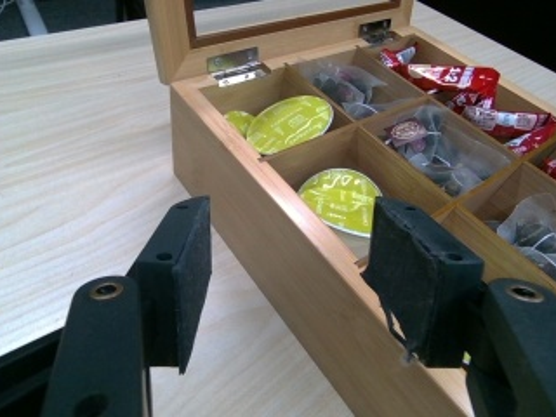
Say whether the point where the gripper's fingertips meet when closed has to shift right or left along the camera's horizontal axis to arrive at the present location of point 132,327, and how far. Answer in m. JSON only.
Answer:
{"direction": "left", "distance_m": 0.027}

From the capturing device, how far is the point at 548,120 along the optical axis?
262 millimetres

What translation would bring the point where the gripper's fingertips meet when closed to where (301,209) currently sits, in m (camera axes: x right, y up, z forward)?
(0.006, 0.007, 0.055)

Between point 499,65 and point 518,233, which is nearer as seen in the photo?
point 518,233

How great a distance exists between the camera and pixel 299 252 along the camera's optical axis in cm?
17.1

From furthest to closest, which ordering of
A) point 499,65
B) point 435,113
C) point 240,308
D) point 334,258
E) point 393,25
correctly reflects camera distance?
point 499,65 → point 393,25 → point 435,113 → point 240,308 → point 334,258

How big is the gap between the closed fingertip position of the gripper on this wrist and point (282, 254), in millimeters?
72

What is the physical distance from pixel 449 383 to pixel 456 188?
0.346 feet

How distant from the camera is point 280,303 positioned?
207 mm

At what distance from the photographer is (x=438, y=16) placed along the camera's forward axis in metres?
0.553

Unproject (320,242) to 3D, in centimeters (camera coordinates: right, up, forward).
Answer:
(1.8, -1.4, 16.0)

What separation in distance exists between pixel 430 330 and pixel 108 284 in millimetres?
63

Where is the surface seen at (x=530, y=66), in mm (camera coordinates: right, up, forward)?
(319, 179, 489)

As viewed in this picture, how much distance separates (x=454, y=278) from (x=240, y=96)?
7.76 inches

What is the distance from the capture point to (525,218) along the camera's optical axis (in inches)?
8.64

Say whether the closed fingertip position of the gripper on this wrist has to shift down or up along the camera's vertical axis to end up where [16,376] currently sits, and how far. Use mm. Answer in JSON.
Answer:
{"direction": "down", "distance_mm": 20}

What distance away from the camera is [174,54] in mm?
214

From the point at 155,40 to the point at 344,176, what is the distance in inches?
5.20

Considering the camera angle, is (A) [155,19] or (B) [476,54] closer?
(A) [155,19]

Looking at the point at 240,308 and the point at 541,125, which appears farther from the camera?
the point at 541,125

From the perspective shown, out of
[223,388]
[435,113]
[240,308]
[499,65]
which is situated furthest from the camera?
[499,65]

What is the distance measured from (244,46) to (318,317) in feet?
0.559

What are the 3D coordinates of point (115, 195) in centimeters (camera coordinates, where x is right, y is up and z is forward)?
(-11.1, 0.9, 25.1)

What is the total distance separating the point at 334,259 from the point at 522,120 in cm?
19.1

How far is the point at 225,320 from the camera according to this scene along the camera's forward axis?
208 mm

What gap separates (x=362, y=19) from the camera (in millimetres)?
291

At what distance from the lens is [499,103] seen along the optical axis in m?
0.282
